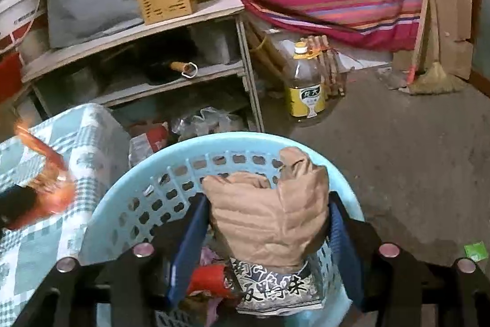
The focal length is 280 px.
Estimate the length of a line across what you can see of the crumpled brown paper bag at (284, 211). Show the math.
Actual size ~ 5.0 cm
Edges: (215, 237), (328, 195)
Size in the image = sqrt((328 - 215)**2 + (237 - 195)**2) = 121 px
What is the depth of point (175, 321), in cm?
25.2
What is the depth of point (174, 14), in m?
0.702
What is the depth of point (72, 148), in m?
0.364
